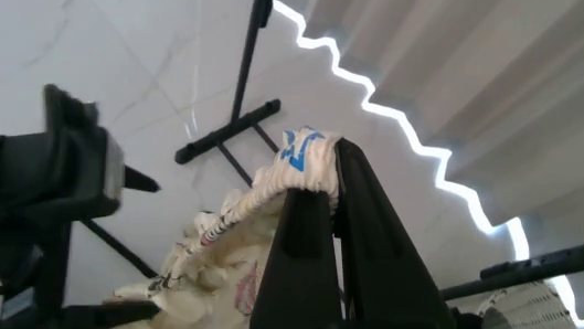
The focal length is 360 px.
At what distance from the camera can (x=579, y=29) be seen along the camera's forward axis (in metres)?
0.678

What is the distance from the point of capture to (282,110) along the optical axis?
1274 mm

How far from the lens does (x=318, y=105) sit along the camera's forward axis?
51.79 inches

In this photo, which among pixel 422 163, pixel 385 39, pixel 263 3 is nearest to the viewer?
pixel 263 3

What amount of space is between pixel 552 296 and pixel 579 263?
0.270 meters

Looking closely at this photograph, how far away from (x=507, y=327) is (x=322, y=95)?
2.967 feet

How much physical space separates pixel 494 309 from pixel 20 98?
1.397 meters

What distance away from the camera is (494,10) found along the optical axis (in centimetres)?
76.9

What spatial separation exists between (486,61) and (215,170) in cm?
80.1

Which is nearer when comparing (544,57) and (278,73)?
(544,57)

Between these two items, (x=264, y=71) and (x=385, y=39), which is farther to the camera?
(x=264, y=71)

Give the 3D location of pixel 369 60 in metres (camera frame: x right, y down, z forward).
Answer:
(0.258, -0.350, 1.182)

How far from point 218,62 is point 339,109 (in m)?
0.476

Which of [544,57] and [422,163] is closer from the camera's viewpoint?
[544,57]

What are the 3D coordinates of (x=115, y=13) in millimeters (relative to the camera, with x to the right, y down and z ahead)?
(-640, -546, 1274)

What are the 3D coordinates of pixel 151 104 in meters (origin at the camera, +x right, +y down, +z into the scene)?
(-0.457, -0.197, 1.160)

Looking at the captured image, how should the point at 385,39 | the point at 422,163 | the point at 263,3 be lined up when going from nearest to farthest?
1. the point at 263,3
2. the point at 385,39
3. the point at 422,163

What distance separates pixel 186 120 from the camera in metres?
1.165

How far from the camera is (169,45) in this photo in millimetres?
1271

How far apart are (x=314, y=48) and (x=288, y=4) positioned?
0.191m

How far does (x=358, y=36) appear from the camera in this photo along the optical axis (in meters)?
1.150

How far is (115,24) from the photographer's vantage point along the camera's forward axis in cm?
125.3

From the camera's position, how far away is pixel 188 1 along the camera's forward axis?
136.9 centimetres
